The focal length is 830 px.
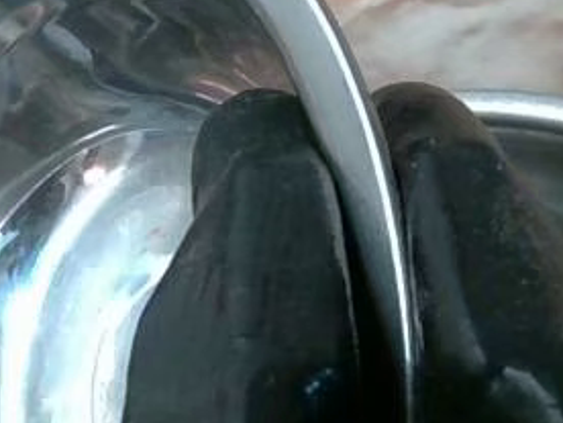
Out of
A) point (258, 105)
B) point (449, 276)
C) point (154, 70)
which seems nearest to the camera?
point (449, 276)

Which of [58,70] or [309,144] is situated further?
[58,70]

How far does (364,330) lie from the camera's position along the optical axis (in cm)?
6.6

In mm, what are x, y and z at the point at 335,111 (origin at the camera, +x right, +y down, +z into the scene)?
(5, -9, 74)

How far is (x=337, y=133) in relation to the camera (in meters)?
0.073

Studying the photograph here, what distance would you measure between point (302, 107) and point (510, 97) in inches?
3.70

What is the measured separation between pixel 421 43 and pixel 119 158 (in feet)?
0.317

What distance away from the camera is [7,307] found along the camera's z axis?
6.28 inches

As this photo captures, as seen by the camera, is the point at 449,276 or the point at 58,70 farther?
the point at 58,70

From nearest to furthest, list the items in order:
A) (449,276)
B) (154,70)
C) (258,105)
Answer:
1. (449,276)
2. (258,105)
3. (154,70)

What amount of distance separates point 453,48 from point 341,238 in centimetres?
15.3

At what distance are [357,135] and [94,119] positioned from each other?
8.9cm

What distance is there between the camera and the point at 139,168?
0.150m

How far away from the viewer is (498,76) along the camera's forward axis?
0.190m

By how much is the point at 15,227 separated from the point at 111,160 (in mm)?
24

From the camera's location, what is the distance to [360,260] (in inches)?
2.67

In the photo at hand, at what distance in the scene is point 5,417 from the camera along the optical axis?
15.6cm

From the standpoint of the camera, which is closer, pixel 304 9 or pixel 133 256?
pixel 304 9

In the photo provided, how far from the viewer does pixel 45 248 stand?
15.8 centimetres

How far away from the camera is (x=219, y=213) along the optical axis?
66 mm

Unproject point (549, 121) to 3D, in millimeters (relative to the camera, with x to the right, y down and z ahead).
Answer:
(49, -16, 148)

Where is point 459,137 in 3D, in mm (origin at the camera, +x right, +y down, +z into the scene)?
(16, -6, 72)

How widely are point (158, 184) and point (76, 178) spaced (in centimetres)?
1.8
